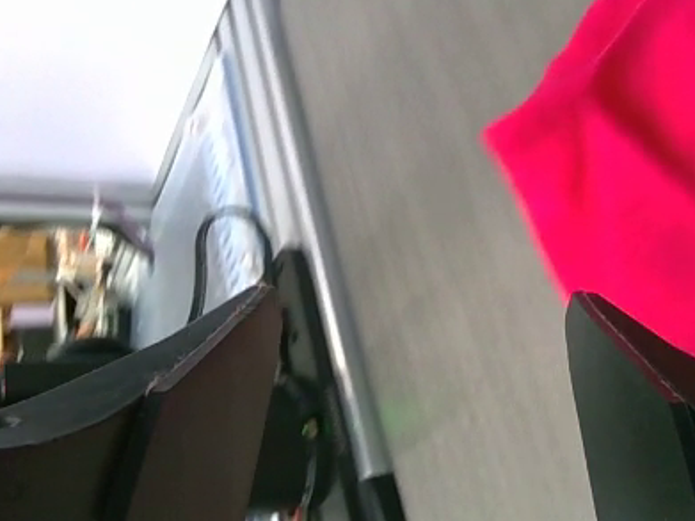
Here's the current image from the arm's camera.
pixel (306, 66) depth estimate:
38.4 centimetres.
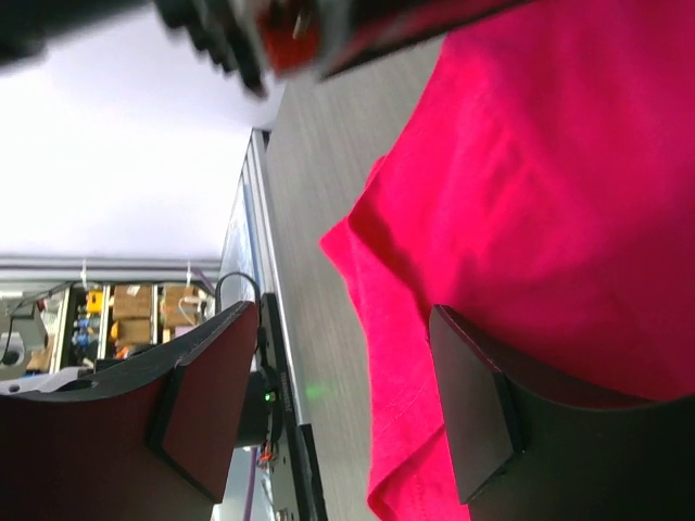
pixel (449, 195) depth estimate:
15.0 centimetres.
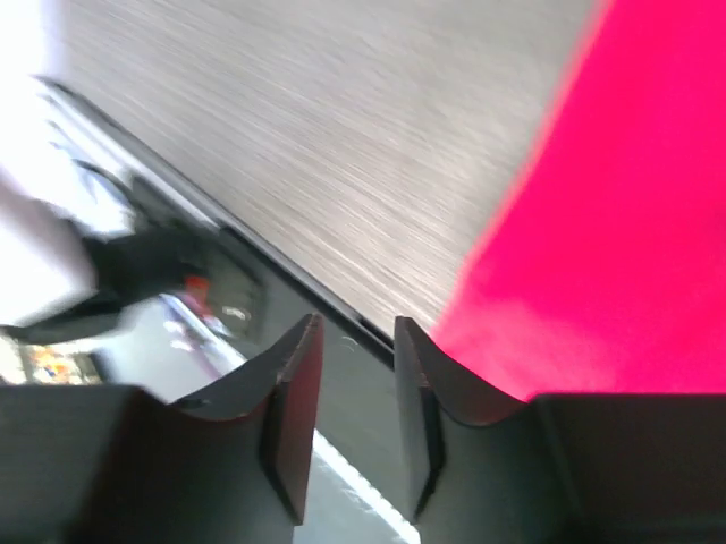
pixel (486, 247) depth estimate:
20.0 centimetres.
